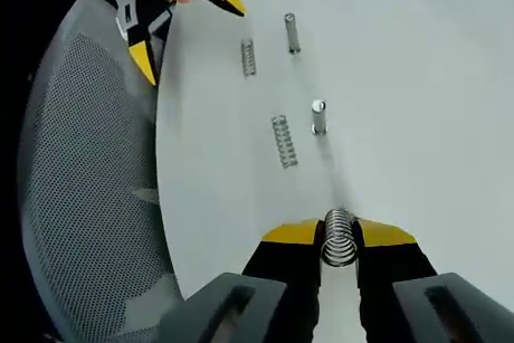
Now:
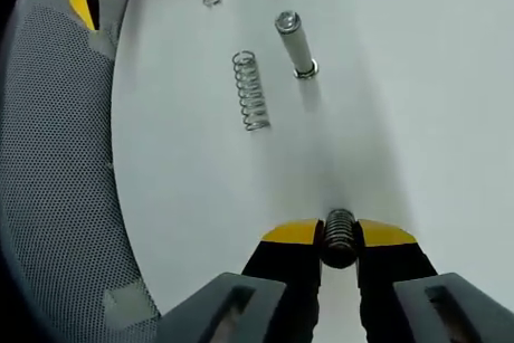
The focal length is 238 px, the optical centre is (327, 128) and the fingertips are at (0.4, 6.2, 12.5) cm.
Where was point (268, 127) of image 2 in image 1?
[295, 165]
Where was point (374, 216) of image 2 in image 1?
[374, 219]
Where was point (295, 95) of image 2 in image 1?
[314, 145]
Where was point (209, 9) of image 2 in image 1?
[245, 78]
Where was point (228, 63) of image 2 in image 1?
[265, 122]
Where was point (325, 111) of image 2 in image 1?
[335, 156]
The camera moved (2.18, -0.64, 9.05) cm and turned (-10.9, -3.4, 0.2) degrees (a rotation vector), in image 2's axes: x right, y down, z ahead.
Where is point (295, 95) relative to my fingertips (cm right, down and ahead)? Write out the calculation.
Match in image 1: (314, 145)
Lens distortion: small
Without the rotation = (314, 145) rotated by (10.9, 3.4, -0.2) degrees = (328, 100)
Shift in x = 328 - 295 = 33 px
Pixels from centre = 328 - 327 = 1 px
Depth = (focal length * move right - pixels from centre * move ahead) / shift = (238 * 2.18 - 1 * 9.05) / 33 = (518.84 - 9.05) / 33 = 509.79 / 33 = 15.4 cm
Right of the camera = (x - centre x) * depth / focal length = (295 - 327) * 15.4 / 238 = -2.1 cm
Down from the camera = (y - centre y) * depth / focal length = (95 - 128) * 15.4 / 238 = -2.1 cm
Offset = (right, down, depth) - fingertips = (-2.1, -2.1, 15.4) - (0.4, 6.2, 12.5) = (-2.5, -8.3, 2.9) cm
Would closing now pinch that exact spot? no
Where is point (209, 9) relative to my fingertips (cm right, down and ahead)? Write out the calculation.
Match in image 1: (245, 78)
Lens distortion: too large to triangulate
Estimated depth ≈ 17.6 cm
Right of the camera ≈ -10.7 cm
Down from the camera ≈ -10.7 cm
Offset = (right, down, depth) - fingertips = (-10.7, -10.7, 17.6) - (0.4, 6.2, 12.5) = (-11.1, -16.9, 5.1) cm
Would closing now pinch that exact spot? no
